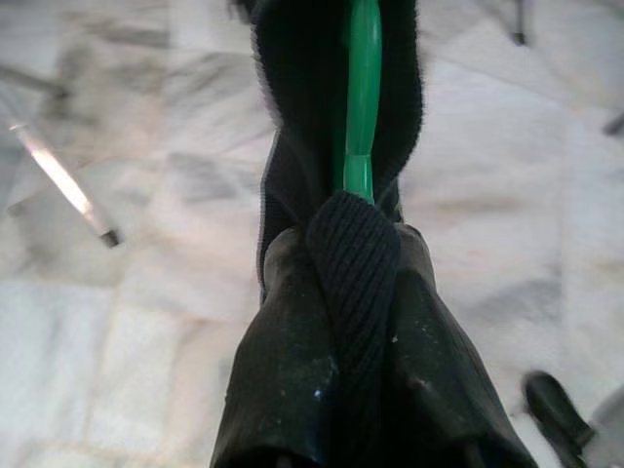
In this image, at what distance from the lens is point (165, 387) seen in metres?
0.687

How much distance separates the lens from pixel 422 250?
7.4 cm

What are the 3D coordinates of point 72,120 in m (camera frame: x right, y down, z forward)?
(-0.546, -0.266, 0.880)

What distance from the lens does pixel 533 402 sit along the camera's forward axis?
645 mm

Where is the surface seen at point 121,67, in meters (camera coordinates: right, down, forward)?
(-0.459, -0.407, 0.928)

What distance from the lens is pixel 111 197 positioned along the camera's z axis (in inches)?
32.35

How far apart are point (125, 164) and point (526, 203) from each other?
86.0 centimetres

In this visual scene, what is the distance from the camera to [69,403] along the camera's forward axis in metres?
0.673

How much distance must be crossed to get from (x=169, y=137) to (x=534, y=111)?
81.9 centimetres

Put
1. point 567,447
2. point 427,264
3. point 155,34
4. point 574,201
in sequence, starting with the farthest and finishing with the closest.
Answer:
point 155,34 > point 574,201 > point 567,447 > point 427,264

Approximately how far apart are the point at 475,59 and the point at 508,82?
94 millimetres

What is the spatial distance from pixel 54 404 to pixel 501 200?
93.3cm

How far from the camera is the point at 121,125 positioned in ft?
2.864

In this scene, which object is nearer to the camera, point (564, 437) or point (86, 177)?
point (564, 437)

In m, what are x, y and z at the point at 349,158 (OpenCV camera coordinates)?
(0.007, -0.016, 0.079)

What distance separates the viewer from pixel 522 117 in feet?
2.844

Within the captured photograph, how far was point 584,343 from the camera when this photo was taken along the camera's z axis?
68.1 centimetres

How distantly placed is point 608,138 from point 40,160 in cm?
114.9

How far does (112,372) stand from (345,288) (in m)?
0.762

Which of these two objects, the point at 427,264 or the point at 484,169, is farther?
the point at 484,169

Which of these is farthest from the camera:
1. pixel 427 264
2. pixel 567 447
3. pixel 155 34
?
pixel 155 34

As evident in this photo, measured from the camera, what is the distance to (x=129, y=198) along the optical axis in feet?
2.688
